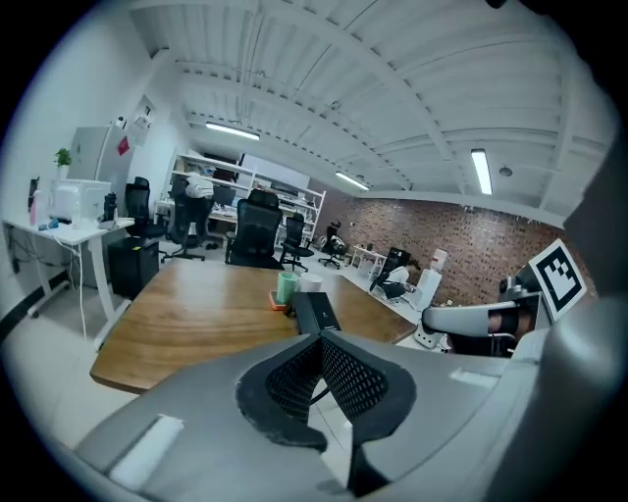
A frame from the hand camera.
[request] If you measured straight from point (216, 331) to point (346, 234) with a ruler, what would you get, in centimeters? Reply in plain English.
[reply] Best guess: 476 centimeters.
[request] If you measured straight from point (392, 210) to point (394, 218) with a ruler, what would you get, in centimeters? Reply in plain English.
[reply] Best guess: 26 centimeters.
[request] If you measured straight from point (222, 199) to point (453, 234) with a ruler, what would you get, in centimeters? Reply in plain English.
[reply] Best guess: 454 centimeters.
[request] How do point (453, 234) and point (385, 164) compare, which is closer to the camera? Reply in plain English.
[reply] Point (453, 234), I think.
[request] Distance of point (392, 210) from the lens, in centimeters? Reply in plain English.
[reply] The depth is 356 centimeters.
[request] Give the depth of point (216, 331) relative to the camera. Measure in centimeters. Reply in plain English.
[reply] 28 centimeters.
